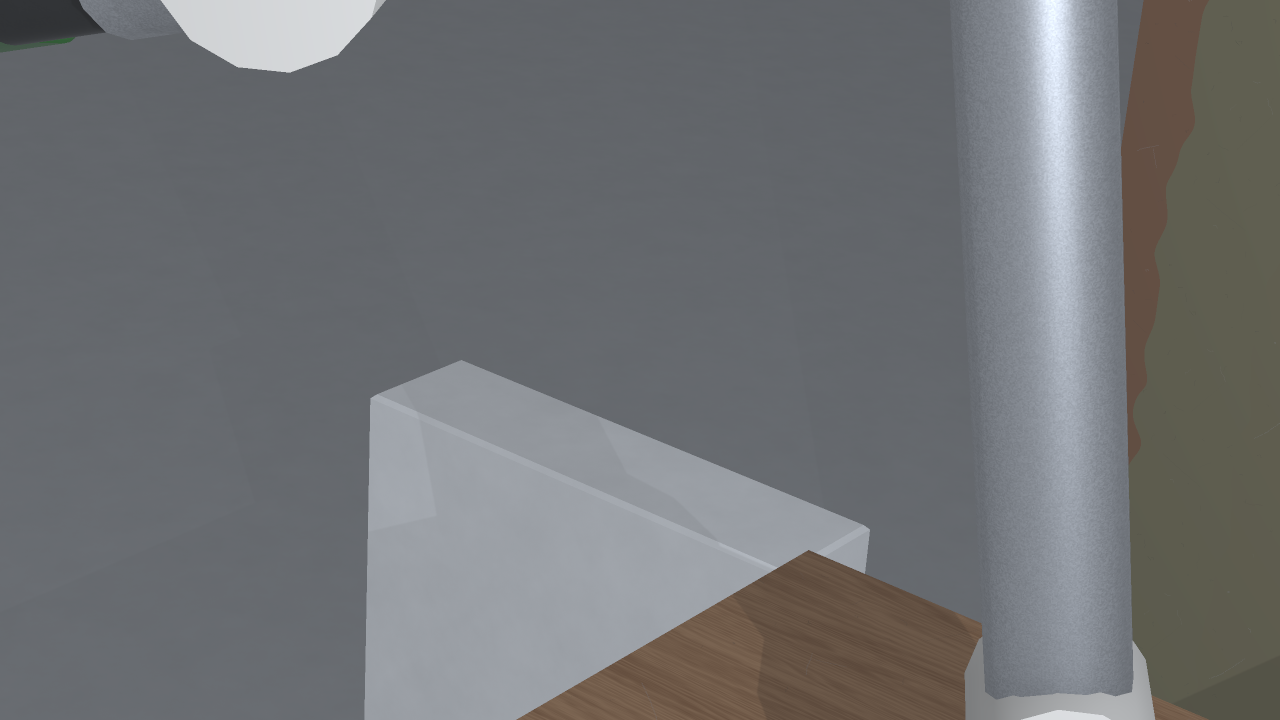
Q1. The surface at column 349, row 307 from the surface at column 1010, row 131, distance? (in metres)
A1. 2.7

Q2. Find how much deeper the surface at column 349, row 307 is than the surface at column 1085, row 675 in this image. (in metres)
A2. 2.5

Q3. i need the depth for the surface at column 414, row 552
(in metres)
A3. 2.1

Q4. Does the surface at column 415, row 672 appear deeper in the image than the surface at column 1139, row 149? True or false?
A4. True

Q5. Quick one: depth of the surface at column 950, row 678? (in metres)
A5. 1.1

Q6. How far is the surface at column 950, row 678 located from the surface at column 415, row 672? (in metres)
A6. 1.0

